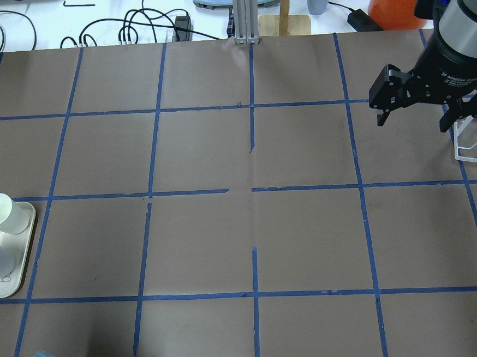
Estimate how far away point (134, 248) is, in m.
0.840
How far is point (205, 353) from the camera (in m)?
0.742
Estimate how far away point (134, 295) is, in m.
0.798
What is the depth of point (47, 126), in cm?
99.4
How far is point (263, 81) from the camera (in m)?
1.014
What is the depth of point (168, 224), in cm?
86.2
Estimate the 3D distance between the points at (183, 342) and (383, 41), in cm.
91.9
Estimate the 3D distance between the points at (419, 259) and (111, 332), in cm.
65.1
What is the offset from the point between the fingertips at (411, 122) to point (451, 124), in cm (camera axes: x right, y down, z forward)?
4.5, 0.8, -2.7
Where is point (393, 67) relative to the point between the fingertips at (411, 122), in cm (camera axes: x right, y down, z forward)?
-6.1, -5.3, -8.8
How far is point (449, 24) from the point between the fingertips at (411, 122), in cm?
19.6
